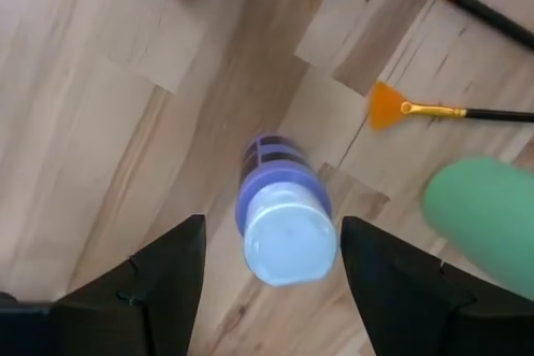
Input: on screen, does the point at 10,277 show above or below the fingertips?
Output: below
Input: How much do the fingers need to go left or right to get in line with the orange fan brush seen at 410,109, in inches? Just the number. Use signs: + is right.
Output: 3.1
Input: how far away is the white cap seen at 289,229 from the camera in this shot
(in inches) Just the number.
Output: 3.9
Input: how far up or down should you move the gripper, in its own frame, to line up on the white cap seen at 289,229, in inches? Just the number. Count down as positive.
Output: -0.3
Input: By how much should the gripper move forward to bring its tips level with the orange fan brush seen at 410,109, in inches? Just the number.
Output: 3.4
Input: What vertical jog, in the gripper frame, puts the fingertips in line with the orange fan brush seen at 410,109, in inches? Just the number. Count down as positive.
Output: -1.0
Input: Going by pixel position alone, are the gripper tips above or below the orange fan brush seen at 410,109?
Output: below
